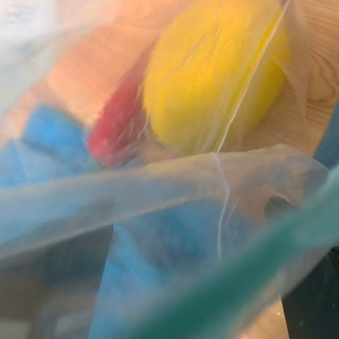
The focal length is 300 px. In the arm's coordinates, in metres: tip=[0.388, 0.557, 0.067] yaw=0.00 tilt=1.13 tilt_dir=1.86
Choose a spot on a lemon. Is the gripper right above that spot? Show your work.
Lemon: at (214, 74)
Spot straight below the gripper: (225, 206)
Offset right in the picture ≈ 0.020 m (as if seen from straight overhead; perspective puts the point's pixel left of the landing spot)
Offset up in the picture ≈ 0.059 m
Picture right, in the arm's axes = (cos(yaw), sin(yaw)) = (cos(0.00), sin(0.00)) = (1.000, 0.000)
Picture up, in the arm's axes = (-sin(yaw), cos(yaw)) = (0.000, 1.000)
Move = offset right × picture right + offset up × picture up = 0.020 × (1.000, 0.000) + 0.059 × (0.000, 1.000) = (0.020, 0.059) m
Target = tip + move = (0.388, 0.557) + (0.020, 0.059) = (0.408, 0.616) m
Length of the move = √(0.020² + 0.059²) = 0.062 m
Lined up (within 0.02 m)? 0.062 ≥ 0.02, so no
